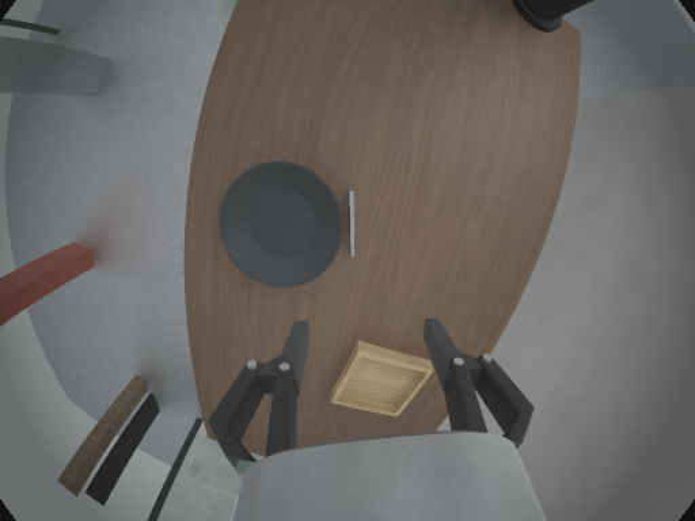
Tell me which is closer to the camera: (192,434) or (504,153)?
(504,153)

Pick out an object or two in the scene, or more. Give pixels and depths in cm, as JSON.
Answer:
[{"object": "tray", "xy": [380, 379], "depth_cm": 41.2}, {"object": "plate", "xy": [281, 224], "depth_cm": 32.5}]

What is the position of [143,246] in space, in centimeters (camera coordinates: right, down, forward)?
(-131.3, -9.2, 132.9)

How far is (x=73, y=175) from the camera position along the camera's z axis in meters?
1.145

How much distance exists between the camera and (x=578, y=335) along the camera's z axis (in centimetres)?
37.8

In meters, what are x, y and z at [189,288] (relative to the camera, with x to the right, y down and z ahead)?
(-0.253, 0.045, 0.366)

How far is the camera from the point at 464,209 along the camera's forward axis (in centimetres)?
31.6

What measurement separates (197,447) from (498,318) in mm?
1846

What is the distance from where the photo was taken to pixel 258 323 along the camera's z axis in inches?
15.06

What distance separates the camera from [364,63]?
0.256 metres

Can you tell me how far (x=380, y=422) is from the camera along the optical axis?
46.2cm

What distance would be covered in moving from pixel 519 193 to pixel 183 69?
1629 millimetres

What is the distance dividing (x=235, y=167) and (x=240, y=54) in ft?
0.522

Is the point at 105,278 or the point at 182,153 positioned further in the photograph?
the point at 105,278

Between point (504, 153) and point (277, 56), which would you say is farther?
point (504, 153)

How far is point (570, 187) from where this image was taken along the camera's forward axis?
46.8 cm

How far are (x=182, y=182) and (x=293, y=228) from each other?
126.6 centimetres

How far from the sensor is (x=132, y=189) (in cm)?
120.2
